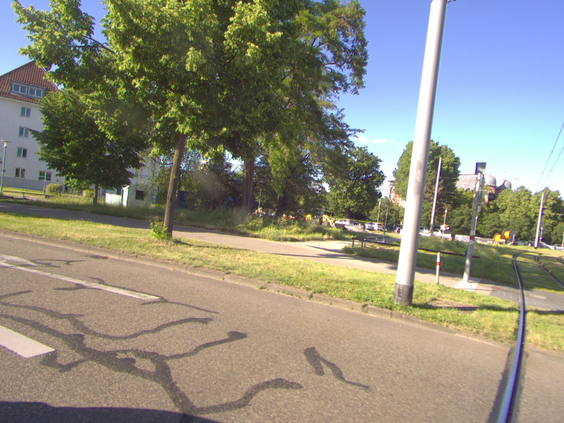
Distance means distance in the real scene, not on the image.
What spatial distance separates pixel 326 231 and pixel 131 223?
12820mm

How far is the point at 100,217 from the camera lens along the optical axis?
57.9ft

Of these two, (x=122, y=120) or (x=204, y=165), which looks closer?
(x=122, y=120)

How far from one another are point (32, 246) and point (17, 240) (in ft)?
3.13

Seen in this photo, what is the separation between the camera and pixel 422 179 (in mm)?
6519

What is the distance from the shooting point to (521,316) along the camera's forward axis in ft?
24.6

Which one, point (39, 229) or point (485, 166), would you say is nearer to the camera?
point (39, 229)

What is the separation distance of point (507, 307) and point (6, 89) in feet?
197

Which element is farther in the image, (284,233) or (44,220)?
(284,233)

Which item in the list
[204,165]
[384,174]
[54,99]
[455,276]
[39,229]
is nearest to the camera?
[39,229]

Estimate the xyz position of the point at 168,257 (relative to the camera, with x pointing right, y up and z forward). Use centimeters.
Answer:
(-275, -107, 842)

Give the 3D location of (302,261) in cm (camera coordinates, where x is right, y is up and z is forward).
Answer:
(66, -151, 1095)

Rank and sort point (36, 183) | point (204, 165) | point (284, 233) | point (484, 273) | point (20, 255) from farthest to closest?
point (36, 183)
point (204, 165)
point (284, 233)
point (484, 273)
point (20, 255)

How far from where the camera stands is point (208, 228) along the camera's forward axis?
17706 millimetres

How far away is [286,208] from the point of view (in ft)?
102

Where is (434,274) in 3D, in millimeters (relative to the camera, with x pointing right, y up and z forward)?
(5448, -2177, 12403)

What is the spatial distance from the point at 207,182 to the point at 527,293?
76.6 feet

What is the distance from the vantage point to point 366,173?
73.3 meters

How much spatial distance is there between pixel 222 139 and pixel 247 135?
0.90m

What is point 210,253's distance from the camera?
32.9 ft

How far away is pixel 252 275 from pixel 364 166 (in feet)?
221

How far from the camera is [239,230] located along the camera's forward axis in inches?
682

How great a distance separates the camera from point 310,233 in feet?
71.7
